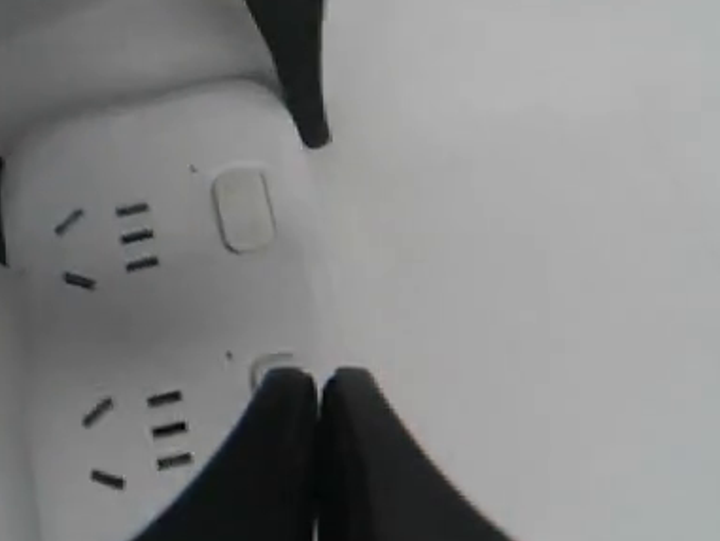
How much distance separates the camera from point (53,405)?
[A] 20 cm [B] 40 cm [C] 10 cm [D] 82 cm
[A]
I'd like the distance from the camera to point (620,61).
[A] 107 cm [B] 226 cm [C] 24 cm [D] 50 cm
[C]
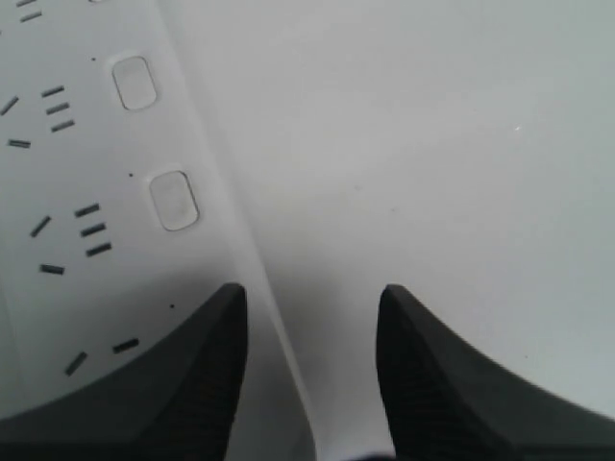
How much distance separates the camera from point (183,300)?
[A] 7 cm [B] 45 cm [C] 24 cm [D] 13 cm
[D]
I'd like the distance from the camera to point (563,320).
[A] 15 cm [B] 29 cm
[A]
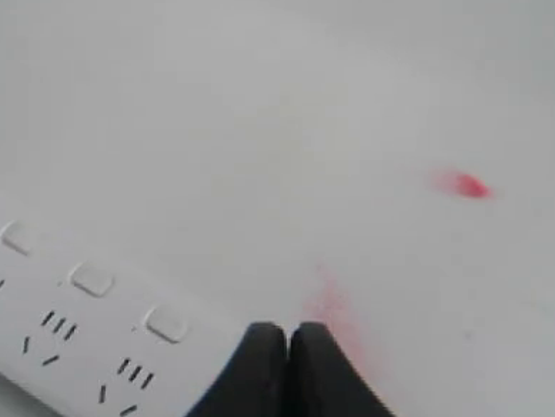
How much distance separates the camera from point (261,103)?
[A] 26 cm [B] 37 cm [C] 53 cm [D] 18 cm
[B]
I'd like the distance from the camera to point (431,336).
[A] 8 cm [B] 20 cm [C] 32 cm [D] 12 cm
[C]
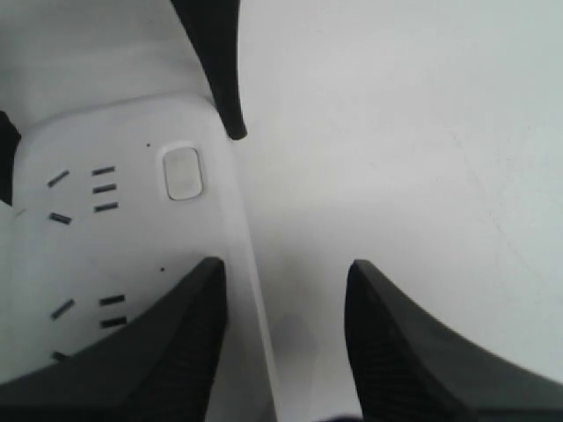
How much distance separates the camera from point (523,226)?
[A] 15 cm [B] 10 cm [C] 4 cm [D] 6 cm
[A]
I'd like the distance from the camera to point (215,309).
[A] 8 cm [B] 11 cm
[B]
